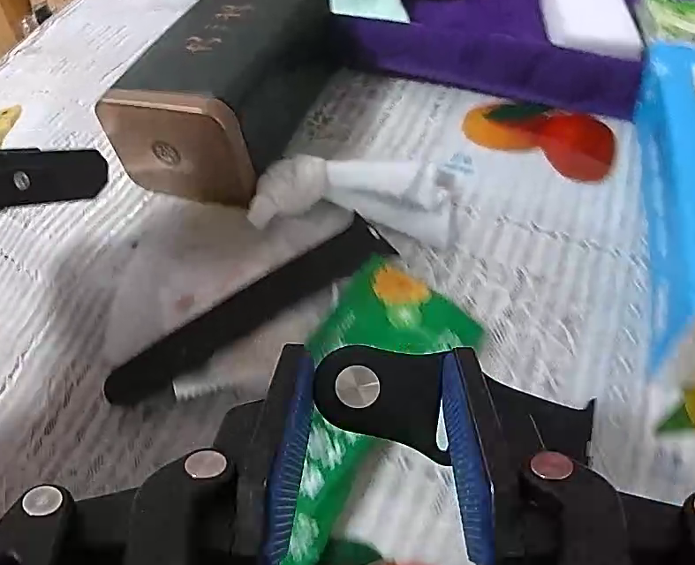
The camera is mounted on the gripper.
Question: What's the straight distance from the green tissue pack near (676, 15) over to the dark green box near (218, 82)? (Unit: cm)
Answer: 29 centimetres

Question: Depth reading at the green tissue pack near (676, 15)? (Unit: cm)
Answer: 28 centimetres

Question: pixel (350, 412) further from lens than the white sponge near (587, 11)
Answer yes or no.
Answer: no

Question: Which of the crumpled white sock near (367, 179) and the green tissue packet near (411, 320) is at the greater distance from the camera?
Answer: the crumpled white sock

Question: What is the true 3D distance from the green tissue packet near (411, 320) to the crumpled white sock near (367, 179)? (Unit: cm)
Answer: 8 centimetres

